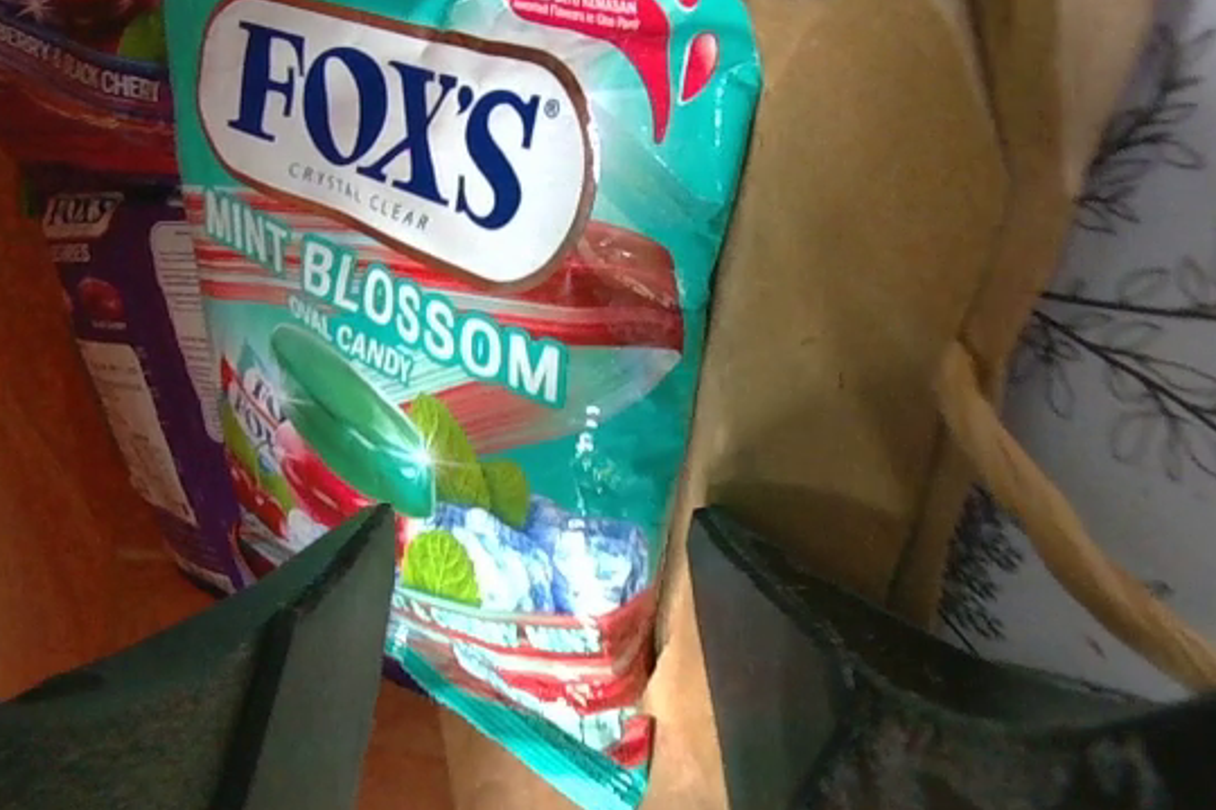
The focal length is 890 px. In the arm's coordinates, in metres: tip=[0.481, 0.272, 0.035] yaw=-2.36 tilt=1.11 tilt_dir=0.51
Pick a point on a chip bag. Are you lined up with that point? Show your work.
Chip bag: pixel (465, 86)
Spot straight below the gripper: (548, 526)
Offset right in the picture: about -0.024 m
Offset up in the picture: about 0.067 m
Picture right, in the arm's axes = (cos(yaw), sin(yaw)) = (cos(-2.36), sin(-2.36)) = (-0.710, -0.704)
Picture up, in the arm's axes = (-sin(yaw), cos(yaw)) = (0.704, -0.710)
Move = offset right * picture right + offset up * picture up = -0.024 * (-0.710, -0.704) + 0.067 * (0.704, -0.710) = (0.064, -0.031) m
Goal = tip + move = (0.481, 0.272) + (0.064, -0.031) = (0.545, 0.241) m
Length of the move = sqrt(0.064^2 + (-0.031)^2) = 0.071 m
Lined up (within 0.02 m)? 0.071 >= 0.02, so no
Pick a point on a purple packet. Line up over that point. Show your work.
Purple packet: pixel (120, 240)
Spot straight below the gripper: (548, 526)
Offset right in the picture: about -0.137 m
Offset up in the picture: about 0.008 m
Picture right, in the arm's axes = (cos(yaw), sin(yaw)) = (cos(-2.36), sin(-2.36)) = (-0.710, -0.704)
Picture up, in the arm's axes = (-sin(yaw), cos(yaw)) = (0.704, -0.710)
Move = offset right * picture right + offset up * picture up = -0.137 * (-0.710, -0.704) + 0.008 * (0.704, -0.710) = (0.103, 0.091) m
Goal = tip + move = (0.481, 0.272) + (0.103, 0.091) = (0.584, 0.363) m
Length of the move = sqrt(0.103^2 + 0.091^2) = 0.137 m
Lined up before moving (within 0.02 m)? 0.137 >= 0.02, so no
